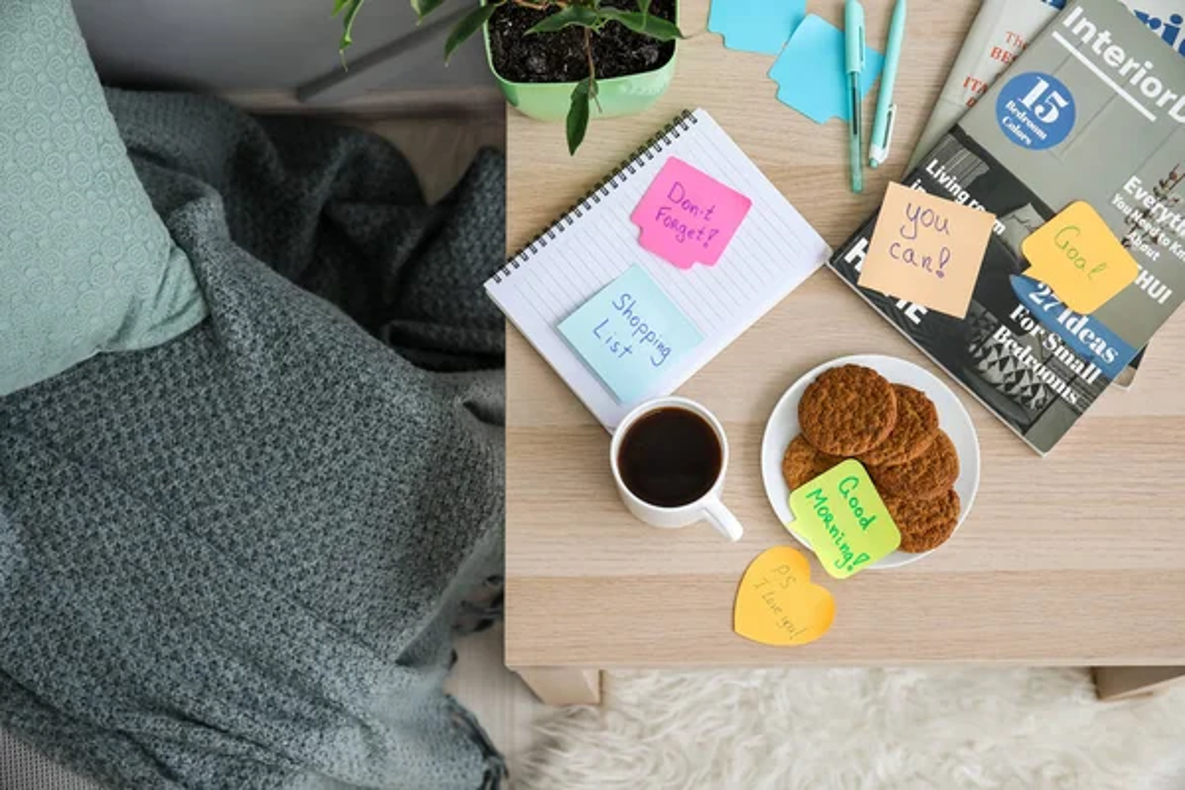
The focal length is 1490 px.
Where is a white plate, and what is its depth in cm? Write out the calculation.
Position in the image: (893, 374)
Edges: (761, 447), (974, 431)
Size in the image = √((974 - 761)² + (447 - 431)²) = 214 px
Actual size ≈ 15.2 cm
Distance = focal length × actual size / size in the image = 1490 × 15.2 / 214 = 105.8 cm
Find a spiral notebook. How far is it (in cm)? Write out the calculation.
Position in the image: (617, 251)
Edges: (514, 322), (790, 208)
Size in the image = √((790 - 514)² + (322 - 208)²) = 299 px
Actual size ≈ 21.8 cm
Distance = focal length × actual size / size in the image = 1490 × 21.8 / 299 = 108.6 cm
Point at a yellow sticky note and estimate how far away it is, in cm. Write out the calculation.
Position in the image: (927, 249)
Edges: (877, 226), (978, 277)
Size in the image = √((978 - 877)² + (277 - 226)²) = 113 px
Actual size ≈ 8.2 cm
Distance = focal length × actual size / size in the image = 1490 × 8.2 / 113 = 108.1 cm
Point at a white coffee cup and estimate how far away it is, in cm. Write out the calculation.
Position in the image: (690, 508)
Edges: (634, 409), (731, 540)
Size in the image = √((731 - 634)² + (540 - 409)²) = 163 px
Actual size ≈ 11.0 cm
Distance = focal length × actual size / size in the image = 1490 × 11.0 / 163 = 100.6 cm
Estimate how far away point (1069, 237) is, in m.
1.069
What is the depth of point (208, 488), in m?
1.180
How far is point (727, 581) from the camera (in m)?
1.051
